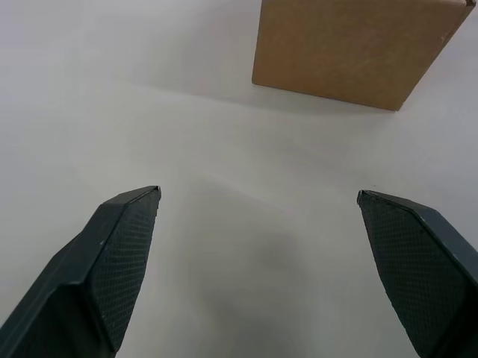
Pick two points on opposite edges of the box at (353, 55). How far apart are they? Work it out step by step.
Physical span ≈ 8.8 cm
Opposite edges: (255, 55), (438, 55)
Span in the image = 438 − 255 = 183 px
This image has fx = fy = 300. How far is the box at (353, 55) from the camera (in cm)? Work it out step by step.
Depth = focal length × physical span ÷ span in the image = 300 × 8.8 ÷ 183 = 14.4 cm
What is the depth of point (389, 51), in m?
0.14
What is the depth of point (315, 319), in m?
0.10
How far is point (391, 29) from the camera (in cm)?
12.9
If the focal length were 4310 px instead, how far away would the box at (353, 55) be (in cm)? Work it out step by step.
Depth = focal length × physical span ÷ span in the image = 4310 × 8.8 ÷ 183 = 207.3 cm
